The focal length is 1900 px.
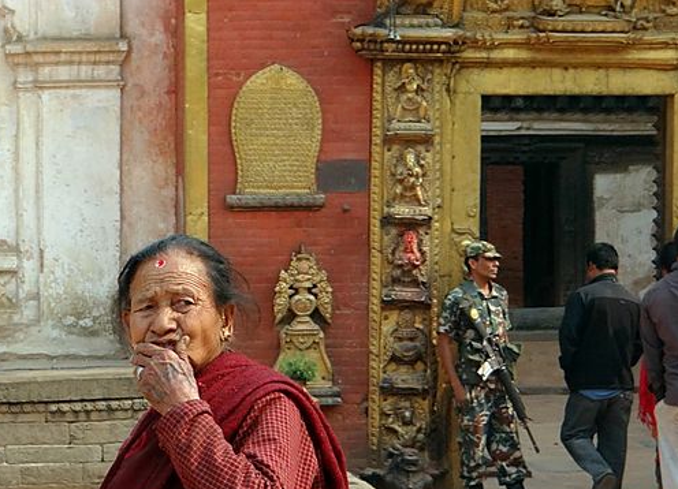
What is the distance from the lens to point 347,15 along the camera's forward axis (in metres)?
12.4

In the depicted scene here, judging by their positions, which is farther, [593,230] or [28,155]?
[593,230]

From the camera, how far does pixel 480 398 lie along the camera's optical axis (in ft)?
39.2

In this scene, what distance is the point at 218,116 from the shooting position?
12.4 meters

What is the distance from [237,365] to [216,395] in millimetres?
119

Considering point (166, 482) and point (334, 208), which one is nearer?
point (166, 482)

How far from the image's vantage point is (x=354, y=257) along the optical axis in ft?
41.0

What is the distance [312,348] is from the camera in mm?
12365

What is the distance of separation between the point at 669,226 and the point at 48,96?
14.5ft

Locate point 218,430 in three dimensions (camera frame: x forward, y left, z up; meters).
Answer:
(3.91, 0.25, -0.38)

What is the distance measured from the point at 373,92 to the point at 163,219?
2022mm

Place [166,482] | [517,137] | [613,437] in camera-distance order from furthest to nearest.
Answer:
[517,137], [613,437], [166,482]

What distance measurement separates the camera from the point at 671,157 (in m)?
12.9

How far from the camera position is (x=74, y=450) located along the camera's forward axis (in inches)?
462

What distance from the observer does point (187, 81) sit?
1235 centimetres

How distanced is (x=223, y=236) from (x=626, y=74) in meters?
2.93

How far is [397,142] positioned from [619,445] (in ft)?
7.96

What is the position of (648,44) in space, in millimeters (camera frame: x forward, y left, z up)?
(12723, -2057, 1329)

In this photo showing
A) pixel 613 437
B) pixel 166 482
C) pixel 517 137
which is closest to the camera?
pixel 166 482

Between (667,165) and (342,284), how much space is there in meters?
2.42

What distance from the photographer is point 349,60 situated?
12.5 meters

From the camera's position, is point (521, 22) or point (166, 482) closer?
point (166, 482)

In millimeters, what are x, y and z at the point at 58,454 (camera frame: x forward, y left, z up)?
(11714, 1738, -1298)
